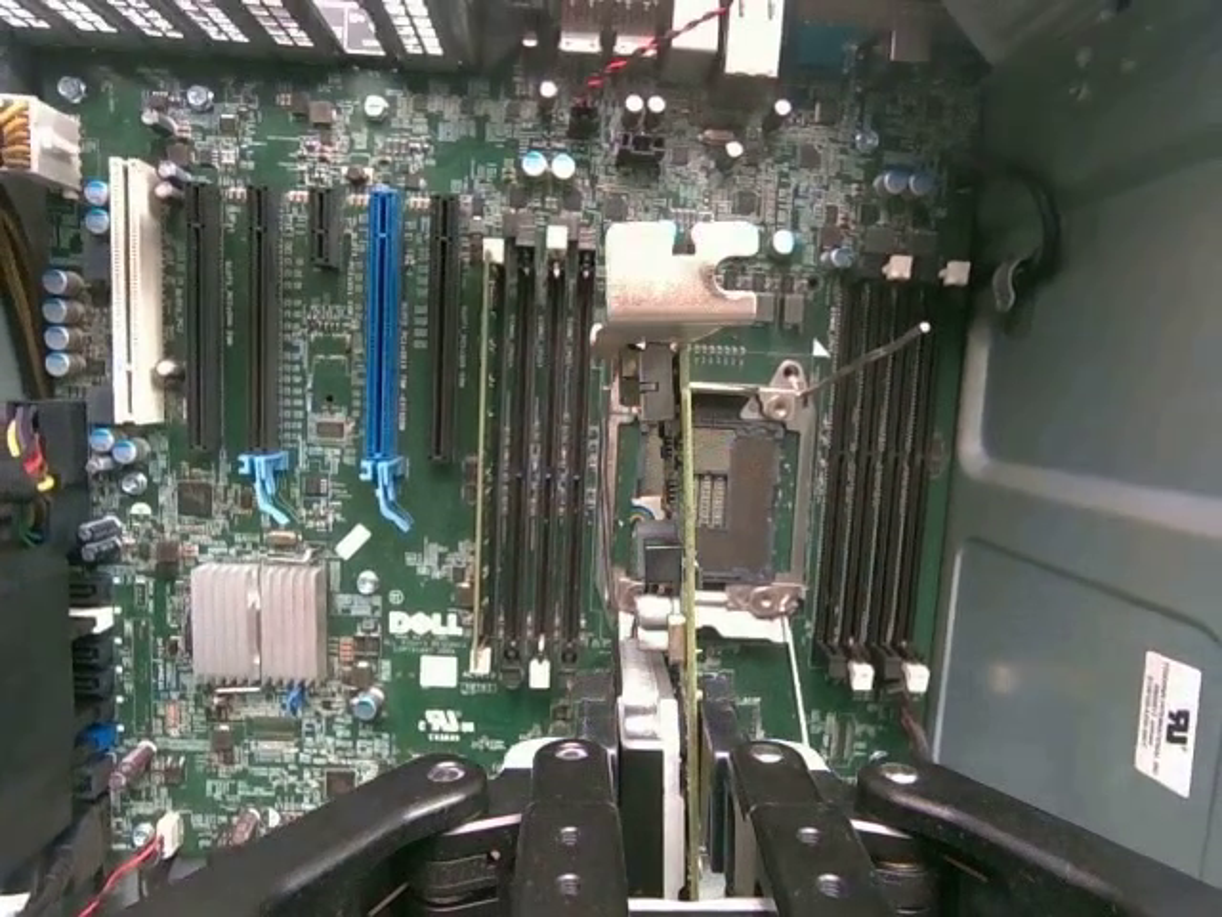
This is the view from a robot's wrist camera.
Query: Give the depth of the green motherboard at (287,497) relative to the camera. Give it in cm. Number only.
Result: 26.7
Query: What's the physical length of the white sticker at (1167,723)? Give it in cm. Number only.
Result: 3.0
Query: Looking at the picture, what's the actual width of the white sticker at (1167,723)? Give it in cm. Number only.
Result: 1.3
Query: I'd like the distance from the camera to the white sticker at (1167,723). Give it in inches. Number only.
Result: 7.0
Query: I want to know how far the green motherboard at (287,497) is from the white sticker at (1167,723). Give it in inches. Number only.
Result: 10.5
